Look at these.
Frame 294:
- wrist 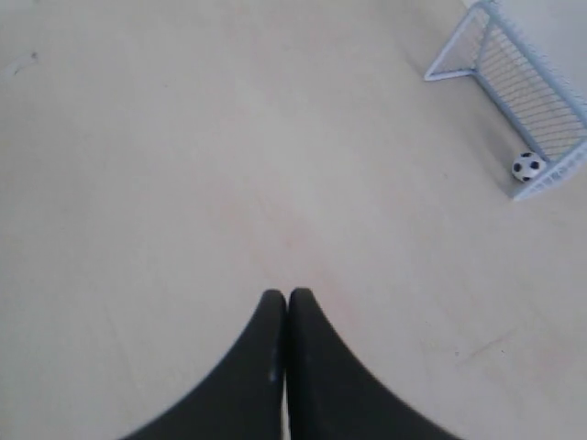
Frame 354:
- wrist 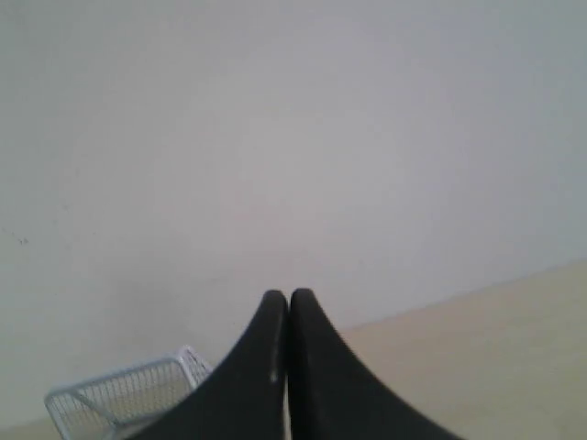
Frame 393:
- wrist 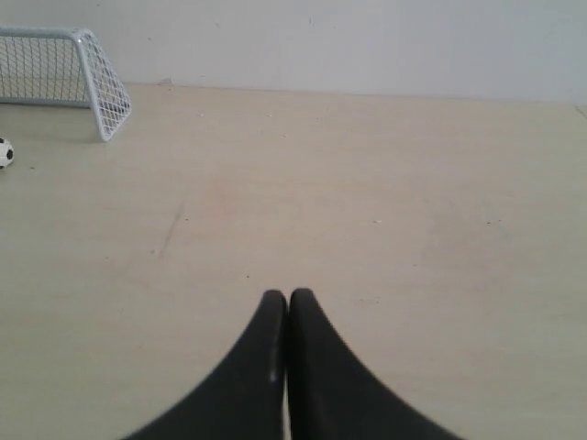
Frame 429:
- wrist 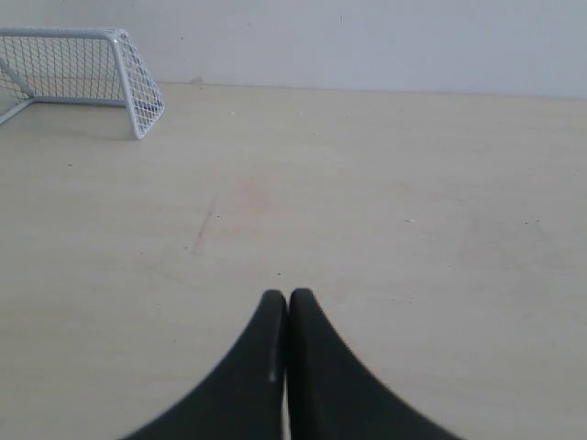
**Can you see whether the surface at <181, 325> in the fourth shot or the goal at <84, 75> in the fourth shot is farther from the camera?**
goal at <84, 75> in the fourth shot

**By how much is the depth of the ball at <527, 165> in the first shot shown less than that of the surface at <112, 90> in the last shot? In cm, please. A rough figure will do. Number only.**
12

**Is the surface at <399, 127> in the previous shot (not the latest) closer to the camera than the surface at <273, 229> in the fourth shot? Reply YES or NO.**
NO.

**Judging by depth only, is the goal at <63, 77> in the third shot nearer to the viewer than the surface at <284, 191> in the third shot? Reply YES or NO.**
NO.

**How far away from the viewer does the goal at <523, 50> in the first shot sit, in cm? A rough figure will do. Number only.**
49

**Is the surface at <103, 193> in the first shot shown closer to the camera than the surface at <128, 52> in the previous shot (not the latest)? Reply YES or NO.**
YES.

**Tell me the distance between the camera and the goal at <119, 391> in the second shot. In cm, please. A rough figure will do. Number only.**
74

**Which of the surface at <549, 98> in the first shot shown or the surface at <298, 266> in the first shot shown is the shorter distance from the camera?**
surface at <298, 266> in the first shot shown

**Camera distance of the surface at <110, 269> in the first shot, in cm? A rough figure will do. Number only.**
39

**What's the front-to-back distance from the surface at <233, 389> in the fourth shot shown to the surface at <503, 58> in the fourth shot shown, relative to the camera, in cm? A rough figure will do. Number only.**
55

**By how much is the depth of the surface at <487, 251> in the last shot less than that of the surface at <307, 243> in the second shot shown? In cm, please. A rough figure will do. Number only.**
31

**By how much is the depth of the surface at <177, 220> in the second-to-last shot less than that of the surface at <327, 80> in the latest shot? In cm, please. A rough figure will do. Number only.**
24

